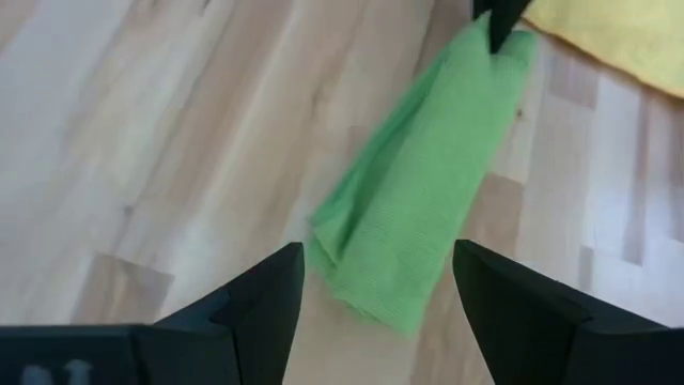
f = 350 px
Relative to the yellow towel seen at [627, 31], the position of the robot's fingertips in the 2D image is lower.
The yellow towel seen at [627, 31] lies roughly 294mm from the fingertips.
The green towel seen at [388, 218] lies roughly 71mm from the fingertips.
